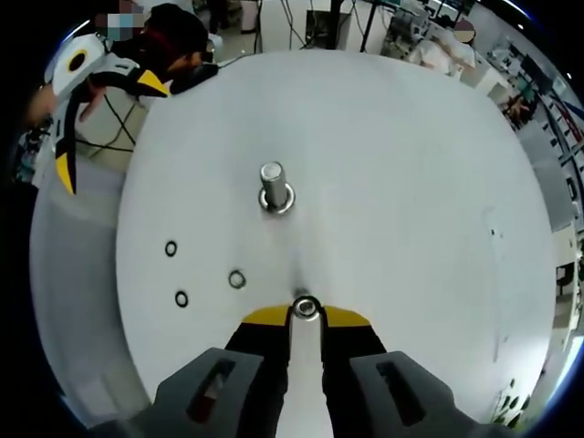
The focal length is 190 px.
Which is closest to the camera between the large upright bolt @ column 272, row 185 and the small washer @ column 306, row 307? -> The small washer.
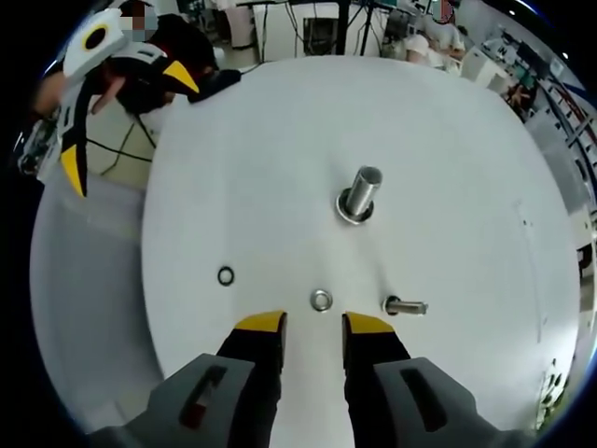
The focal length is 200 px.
Which is closest to the camera between the point at column 225, row 377 and the point at column 187, row 297? -> The point at column 225, row 377.
